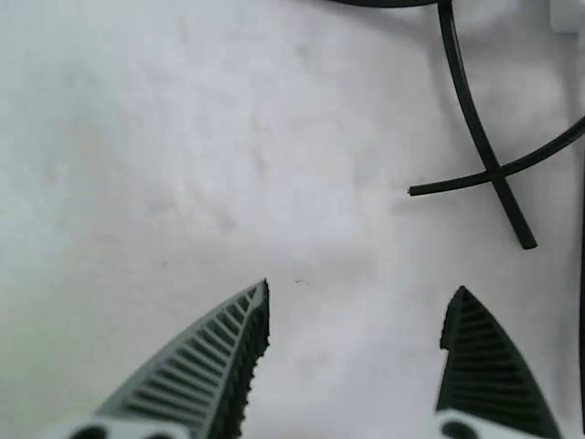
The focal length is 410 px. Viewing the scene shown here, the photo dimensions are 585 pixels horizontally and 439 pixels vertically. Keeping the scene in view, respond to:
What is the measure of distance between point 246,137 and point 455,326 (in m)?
0.090

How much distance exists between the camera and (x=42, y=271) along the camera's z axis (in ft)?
0.541

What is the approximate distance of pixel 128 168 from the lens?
0.155 metres

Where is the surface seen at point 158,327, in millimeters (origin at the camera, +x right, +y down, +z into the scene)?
(-47, 43, 159)

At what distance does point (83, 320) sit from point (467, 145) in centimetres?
15.5

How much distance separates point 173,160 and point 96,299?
63 mm

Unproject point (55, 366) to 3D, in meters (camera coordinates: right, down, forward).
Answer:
(-0.091, 0.061, 0.167)

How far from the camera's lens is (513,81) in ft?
0.434

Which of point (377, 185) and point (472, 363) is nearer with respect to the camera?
point (472, 363)

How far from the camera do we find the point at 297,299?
5.90 inches

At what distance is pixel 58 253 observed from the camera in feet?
0.535

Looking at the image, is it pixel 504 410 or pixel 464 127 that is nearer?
pixel 504 410

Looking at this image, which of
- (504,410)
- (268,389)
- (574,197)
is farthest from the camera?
(268,389)

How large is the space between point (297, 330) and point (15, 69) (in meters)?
0.145

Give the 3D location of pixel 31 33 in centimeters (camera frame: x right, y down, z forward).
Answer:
(-9.5, -6.8, 15.6)

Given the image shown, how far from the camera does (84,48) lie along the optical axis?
0.154 metres

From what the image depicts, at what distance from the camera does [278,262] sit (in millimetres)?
150

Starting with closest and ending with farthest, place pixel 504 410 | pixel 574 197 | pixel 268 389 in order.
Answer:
pixel 504 410
pixel 574 197
pixel 268 389

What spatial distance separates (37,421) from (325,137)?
0.530 ft

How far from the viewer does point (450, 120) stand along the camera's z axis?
13.6 centimetres

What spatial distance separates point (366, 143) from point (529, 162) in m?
0.051

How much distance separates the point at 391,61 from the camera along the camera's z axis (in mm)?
137

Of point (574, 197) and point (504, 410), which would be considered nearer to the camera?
point (504, 410)
